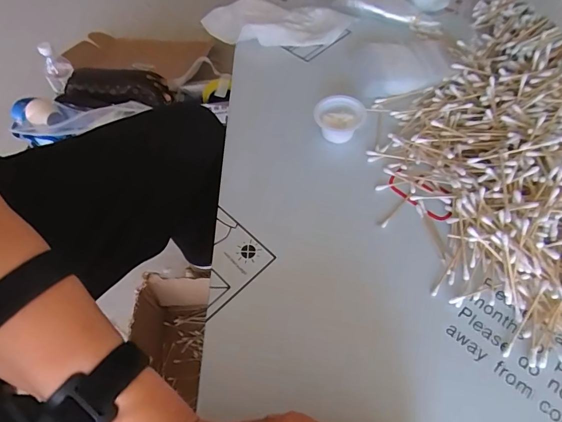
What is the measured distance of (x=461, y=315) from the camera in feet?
1.057

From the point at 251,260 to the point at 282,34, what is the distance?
0.314 metres

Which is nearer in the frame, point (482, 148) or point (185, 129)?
point (482, 148)

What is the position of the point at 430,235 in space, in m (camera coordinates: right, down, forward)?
(0.140, 0.023, 0.359)

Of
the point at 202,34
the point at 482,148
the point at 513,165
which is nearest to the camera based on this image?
the point at 513,165

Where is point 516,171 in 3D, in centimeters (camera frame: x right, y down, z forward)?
(21.2, -3.5, 34.6)

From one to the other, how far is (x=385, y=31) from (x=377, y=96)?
142mm

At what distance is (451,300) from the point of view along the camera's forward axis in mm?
324

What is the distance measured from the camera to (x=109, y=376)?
23.0 centimetres

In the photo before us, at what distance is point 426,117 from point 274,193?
198mm

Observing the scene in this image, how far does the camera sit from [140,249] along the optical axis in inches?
22.09

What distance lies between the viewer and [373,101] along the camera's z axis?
0.447m

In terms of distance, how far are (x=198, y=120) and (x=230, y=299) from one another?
214 mm

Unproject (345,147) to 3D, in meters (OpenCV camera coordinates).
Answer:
(0.070, -0.069, 0.416)

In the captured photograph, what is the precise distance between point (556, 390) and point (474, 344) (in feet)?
0.204

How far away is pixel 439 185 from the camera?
1.256ft

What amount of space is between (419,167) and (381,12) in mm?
258

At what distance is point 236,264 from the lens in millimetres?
356

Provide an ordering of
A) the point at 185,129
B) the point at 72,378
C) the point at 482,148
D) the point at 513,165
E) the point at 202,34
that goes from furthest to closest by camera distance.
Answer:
1. the point at 202,34
2. the point at 185,129
3. the point at 482,148
4. the point at 513,165
5. the point at 72,378

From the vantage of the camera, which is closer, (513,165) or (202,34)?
(513,165)

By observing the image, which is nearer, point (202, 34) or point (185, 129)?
point (185, 129)

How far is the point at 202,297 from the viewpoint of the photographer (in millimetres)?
704

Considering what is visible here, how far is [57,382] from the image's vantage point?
221 mm
